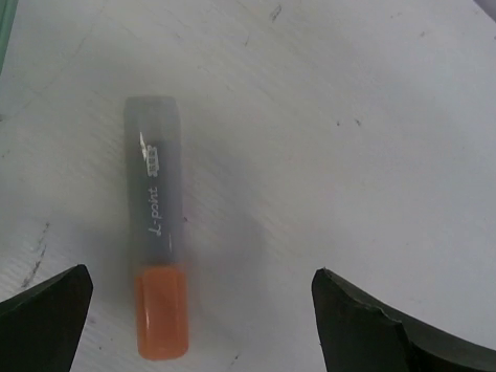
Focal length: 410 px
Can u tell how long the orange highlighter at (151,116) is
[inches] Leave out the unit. 4.6
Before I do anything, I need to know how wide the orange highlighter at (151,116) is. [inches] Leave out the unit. 0.9
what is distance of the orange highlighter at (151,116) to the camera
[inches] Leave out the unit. 7.1
